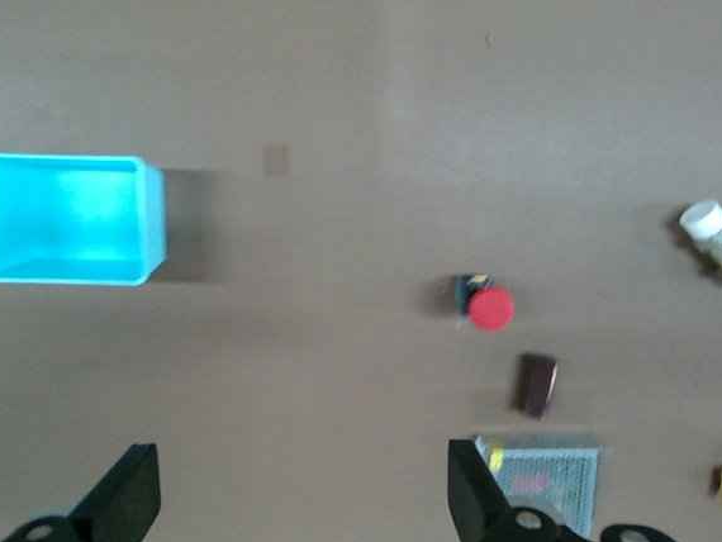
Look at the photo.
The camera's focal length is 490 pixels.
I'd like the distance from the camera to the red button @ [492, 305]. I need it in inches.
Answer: 16.6 in.
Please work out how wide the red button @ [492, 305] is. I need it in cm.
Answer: About 3.9 cm across.
